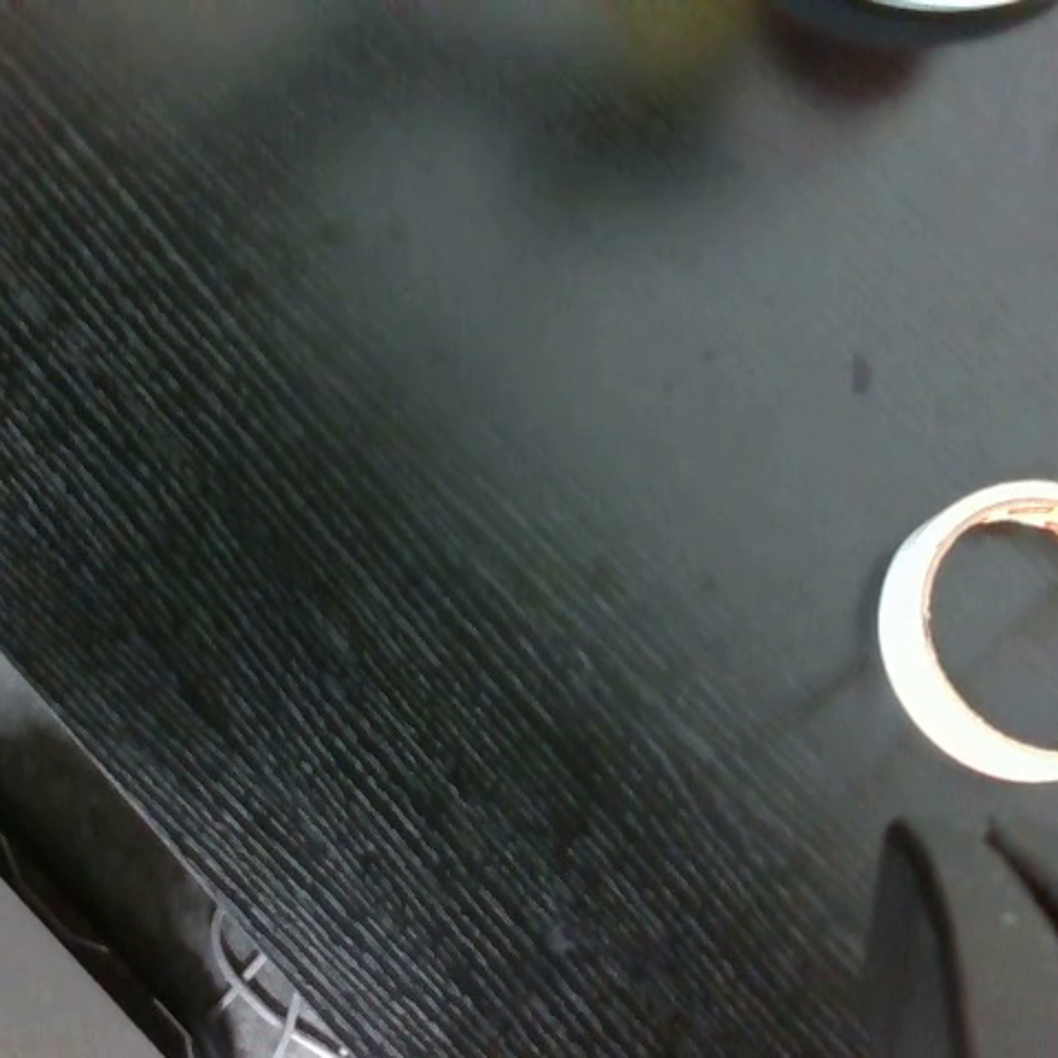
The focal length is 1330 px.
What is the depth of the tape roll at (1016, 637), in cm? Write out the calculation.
True size ~ 9.1 cm
Opposite edges: (1016, 483), (1016, 781)
Size in pixels = 781 - 483 = 298 px
Distance from the camera = focal length * true size / size in pixels = 1330 * 9.1 / 298 = 40.6 cm
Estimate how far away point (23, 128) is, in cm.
41.6
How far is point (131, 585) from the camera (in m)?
0.39
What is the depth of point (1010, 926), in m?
0.09
